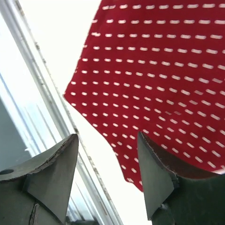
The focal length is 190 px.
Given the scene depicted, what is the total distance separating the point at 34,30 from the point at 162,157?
0.775 feet

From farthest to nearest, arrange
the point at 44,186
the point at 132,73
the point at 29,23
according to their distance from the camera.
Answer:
the point at 29,23 > the point at 132,73 > the point at 44,186

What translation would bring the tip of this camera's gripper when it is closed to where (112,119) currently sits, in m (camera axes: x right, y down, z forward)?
(0.004, -0.012, 0.062)

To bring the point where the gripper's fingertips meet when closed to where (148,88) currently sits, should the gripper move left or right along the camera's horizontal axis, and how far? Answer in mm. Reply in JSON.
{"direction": "right", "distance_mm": 40}

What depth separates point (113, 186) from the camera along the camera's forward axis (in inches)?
10.91

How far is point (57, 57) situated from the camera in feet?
0.790

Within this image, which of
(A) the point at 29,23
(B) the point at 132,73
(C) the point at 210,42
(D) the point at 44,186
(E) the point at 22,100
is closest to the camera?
(D) the point at 44,186

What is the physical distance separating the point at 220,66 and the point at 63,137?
0.755 feet

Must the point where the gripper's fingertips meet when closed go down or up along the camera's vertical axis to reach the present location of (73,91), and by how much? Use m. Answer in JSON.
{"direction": "up", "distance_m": 0.044}

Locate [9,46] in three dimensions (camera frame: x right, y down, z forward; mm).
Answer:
(-151, -97, 273)

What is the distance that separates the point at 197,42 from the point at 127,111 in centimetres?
9.4

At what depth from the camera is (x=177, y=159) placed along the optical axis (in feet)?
0.295

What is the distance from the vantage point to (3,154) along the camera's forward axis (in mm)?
384

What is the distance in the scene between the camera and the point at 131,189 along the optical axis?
0.862 feet

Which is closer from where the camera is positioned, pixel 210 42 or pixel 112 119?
pixel 210 42

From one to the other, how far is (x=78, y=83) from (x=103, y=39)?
0.172 feet

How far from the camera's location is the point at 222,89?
0.163 metres

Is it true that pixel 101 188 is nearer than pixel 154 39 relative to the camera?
No

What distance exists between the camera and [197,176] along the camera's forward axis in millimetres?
64

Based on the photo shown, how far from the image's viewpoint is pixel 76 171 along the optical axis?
303 mm

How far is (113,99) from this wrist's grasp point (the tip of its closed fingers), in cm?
6.4

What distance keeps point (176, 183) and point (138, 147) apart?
0.269 ft

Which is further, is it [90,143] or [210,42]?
[90,143]

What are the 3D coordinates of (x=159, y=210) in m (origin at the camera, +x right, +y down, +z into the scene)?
(0.019, 0.040, 0.076)

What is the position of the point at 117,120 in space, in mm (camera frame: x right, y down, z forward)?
(6, 9, 210)

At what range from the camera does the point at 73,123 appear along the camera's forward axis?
26.9cm
